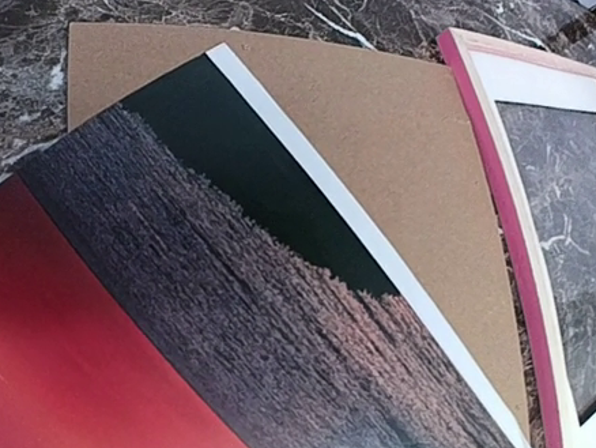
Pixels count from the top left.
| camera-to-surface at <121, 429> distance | 19.5 centimetres |
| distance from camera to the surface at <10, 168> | 20.6 centimetres |
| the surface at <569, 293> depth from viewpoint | 38.9 centimetres |
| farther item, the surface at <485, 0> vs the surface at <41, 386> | the surface at <485, 0> |
